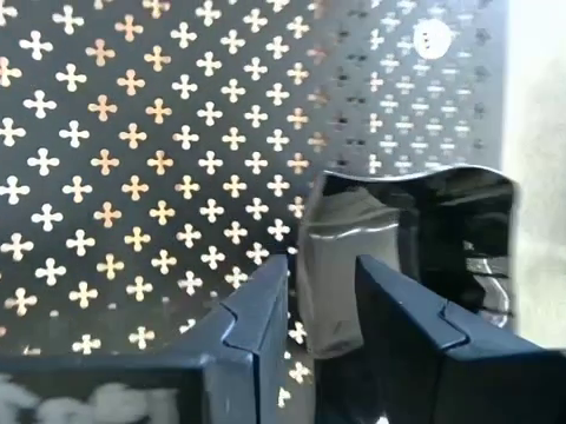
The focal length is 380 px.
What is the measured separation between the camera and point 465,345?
0.06 meters

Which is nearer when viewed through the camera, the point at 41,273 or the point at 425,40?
the point at 41,273

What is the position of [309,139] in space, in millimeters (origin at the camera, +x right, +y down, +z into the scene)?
(10, -27, 141)

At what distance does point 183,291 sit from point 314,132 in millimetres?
73

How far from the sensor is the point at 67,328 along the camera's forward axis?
0.12m

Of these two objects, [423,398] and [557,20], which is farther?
[557,20]

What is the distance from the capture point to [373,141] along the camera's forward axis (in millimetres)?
152

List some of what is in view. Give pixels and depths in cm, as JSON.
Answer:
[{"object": "glossy mini plate", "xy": [413, 253], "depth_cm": 15.5}]

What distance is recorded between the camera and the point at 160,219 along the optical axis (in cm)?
12.4

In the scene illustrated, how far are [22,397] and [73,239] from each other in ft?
0.29

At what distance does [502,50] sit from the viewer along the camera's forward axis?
17.2 cm

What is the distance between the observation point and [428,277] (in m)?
0.15

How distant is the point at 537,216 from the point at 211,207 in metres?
1.93

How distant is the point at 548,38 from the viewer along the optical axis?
1593mm

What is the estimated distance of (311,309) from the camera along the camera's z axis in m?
0.15

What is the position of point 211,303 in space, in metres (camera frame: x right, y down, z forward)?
(-0.025, 0.031, 0.133)

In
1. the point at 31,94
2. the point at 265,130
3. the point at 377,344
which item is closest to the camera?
the point at 377,344

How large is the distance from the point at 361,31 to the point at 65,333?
0.14 meters
